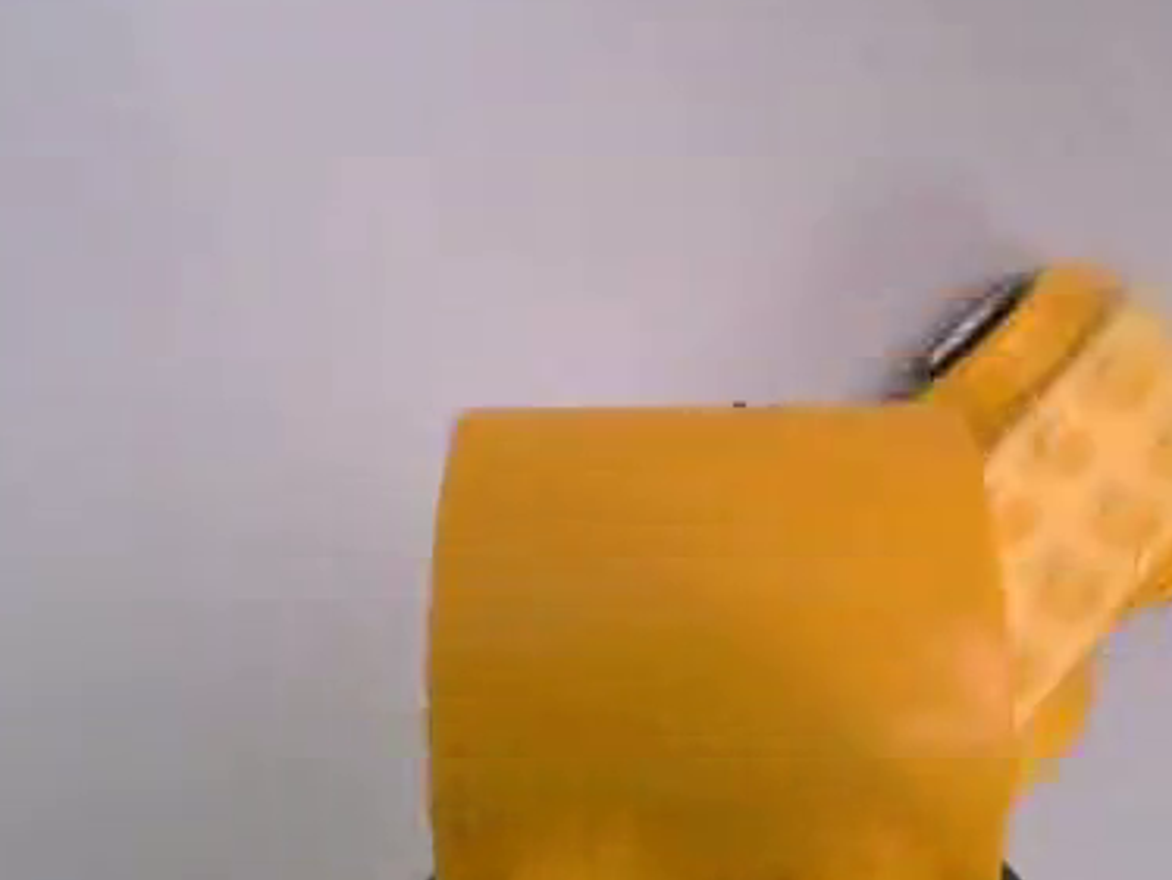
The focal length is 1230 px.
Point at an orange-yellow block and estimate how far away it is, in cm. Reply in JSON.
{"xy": [722, 678], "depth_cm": 7.2}
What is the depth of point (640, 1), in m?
0.229
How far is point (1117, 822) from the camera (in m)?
0.234
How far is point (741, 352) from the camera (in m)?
0.226
